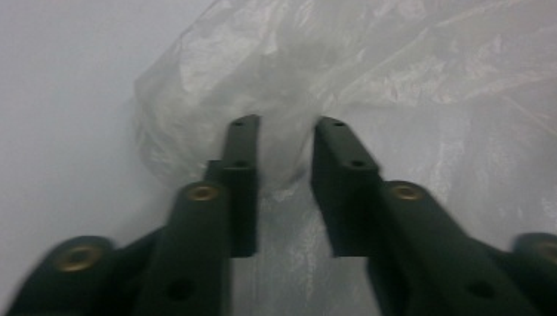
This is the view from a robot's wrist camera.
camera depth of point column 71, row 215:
104 mm
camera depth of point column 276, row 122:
113 mm
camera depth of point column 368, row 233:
79 mm
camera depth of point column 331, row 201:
86 mm
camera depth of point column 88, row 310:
49 mm
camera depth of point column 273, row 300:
93 mm
